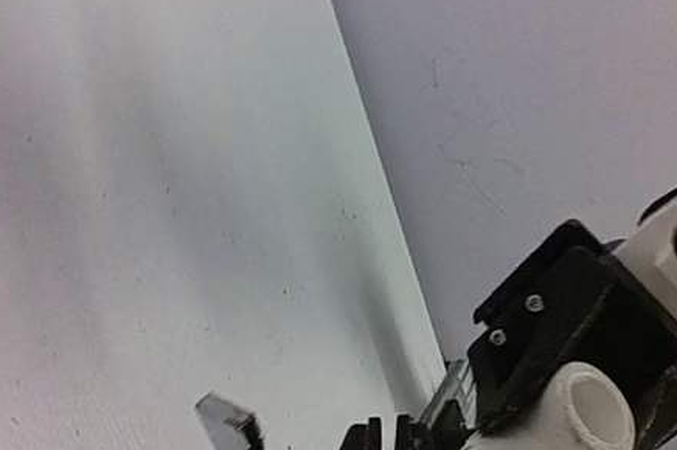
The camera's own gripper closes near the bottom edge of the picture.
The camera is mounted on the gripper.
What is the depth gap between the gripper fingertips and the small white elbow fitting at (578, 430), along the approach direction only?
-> 0.019 meters
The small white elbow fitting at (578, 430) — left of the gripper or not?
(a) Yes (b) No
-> b
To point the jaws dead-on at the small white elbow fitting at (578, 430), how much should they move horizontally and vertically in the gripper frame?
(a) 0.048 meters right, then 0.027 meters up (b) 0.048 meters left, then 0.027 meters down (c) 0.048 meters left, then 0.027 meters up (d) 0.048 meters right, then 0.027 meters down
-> d
